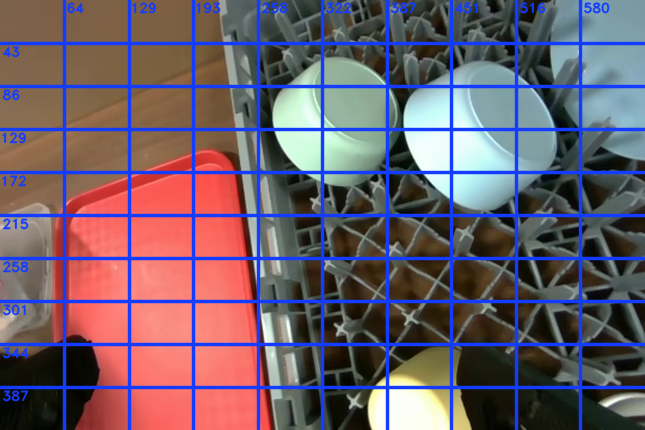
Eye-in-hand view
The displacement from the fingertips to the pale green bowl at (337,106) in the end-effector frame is 5.1cm right, 1.9cm up and 25.8cm forward.
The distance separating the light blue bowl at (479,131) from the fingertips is 23.8cm.
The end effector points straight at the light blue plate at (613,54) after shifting 25.9cm right and 6.1cm up.
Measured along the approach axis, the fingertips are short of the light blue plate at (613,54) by 25.0cm.
